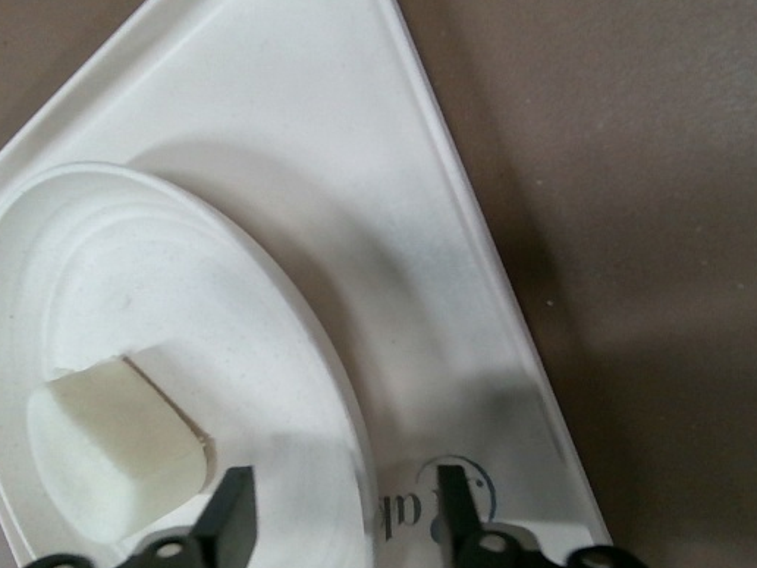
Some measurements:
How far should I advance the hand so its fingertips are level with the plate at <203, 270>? 4cm more.
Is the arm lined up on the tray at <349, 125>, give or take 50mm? no
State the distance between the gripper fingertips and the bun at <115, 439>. Something like 8cm.
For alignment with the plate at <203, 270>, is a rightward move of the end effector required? no
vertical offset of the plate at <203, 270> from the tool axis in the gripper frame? You'd move 6cm up.
